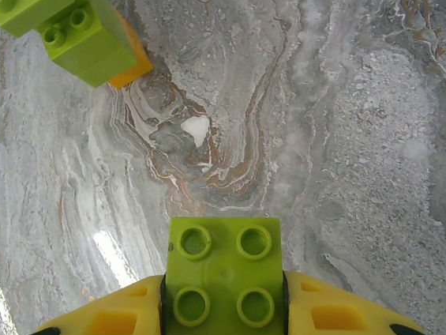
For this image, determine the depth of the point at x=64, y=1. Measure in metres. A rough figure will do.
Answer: I'd estimate 0.14 m.
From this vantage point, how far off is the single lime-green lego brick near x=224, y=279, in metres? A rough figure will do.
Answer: It's 0.08 m away.
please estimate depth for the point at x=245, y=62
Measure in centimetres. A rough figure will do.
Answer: It's about 21 cm away.
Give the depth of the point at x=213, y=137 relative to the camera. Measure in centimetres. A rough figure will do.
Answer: Close to 20 cm.
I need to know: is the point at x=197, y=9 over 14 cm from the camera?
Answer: Yes
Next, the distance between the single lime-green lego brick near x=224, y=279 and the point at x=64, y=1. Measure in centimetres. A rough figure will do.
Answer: ~14 cm
